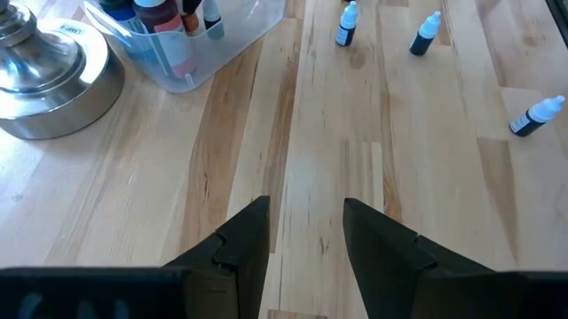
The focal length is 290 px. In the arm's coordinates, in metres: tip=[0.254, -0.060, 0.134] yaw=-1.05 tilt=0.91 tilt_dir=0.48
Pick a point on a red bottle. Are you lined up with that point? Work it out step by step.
Red bottle: pixel (178, 51)
Where the gripper would land if it went straight down: (290, 278)
Gap right in the image ≈ -0.102 m
Gap up in the image ≈ 0.177 m
Image right, in the arm's axes = (cos(yaw), sin(yaw)) = (cos(-1.05), sin(-1.05)) = (0.498, -0.867)
Image up, in the arm's axes = (-sin(yaw), cos(yaw)) = (0.867, 0.498)
Move = gap right × image right + gap up × image up = -0.102 × (0.498, -0.867) + 0.177 × (0.867, 0.498) = (0.103, 0.177) m
New position = tip + move = (0.254, -0.060) + (0.103, 0.177) = (0.357, 0.117) m
Length of the move = √(0.103² + 0.177²) = 0.205 m
Lined up (within 0.02 m)? 0.205 ≥ 0.02, so no
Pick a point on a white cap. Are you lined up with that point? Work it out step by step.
White cap: pixel (430, 26)
Where the gripper would land if it went straight down: (290, 278)
Gap right in the image ≈ 0.148 m
Gap up in the image ≈ 0.242 m
Image right, in the arm's axes = (cos(yaw), sin(yaw)) = (cos(-1.05), sin(-1.05)) = (0.498, -0.867)
Image up, in the arm's axes = (-sin(yaw), cos(yaw)) = (0.867, 0.498)
Move = gap right × image right + gap up × image up = 0.148 × (0.498, -0.867) + 0.242 × (0.867, 0.498) = (0.284, -0.008) m
New position = tip + move = (0.254, -0.060) + (0.284, -0.008) = (0.538, -0.068) m
Length of the move = √(0.284² + (-0.008)²) = 0.284 m
Lined up (within 0.02 m)? 0.284 ≥ 0.02, so no
